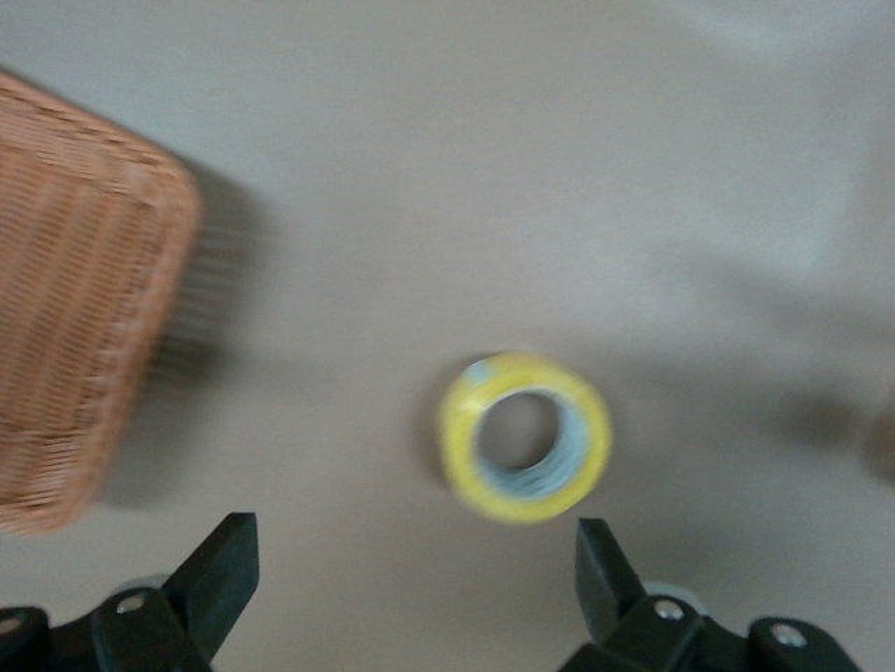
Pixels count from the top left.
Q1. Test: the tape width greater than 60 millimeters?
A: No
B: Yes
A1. B

